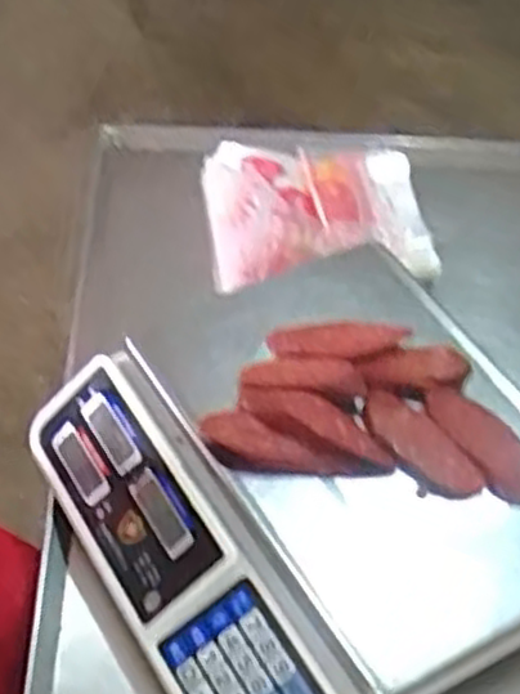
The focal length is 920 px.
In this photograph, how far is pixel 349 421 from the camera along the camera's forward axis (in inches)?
24.71

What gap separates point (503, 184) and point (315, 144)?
188mm

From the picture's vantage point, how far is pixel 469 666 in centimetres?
53.6

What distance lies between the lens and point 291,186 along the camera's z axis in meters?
0.862

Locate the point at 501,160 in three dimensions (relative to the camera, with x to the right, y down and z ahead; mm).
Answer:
(240, -179, 985)

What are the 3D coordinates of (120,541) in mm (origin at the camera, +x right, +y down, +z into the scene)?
(-98, 136, 623)

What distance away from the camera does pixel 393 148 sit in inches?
38.88

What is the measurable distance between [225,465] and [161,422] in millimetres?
58

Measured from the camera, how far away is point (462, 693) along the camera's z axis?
62.5 cm

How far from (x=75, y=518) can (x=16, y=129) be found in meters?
1.685

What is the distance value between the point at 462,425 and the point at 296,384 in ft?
0.381

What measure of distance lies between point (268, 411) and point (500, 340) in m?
0.302

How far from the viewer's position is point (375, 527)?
0.607 meters

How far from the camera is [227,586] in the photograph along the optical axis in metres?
0.587

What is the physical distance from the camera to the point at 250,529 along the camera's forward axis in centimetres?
60.0

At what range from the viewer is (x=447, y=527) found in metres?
0.605

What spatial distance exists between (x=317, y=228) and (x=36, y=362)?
3.462ft

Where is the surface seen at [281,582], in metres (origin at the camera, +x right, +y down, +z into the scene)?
(0.014, 0.152, 0.576)
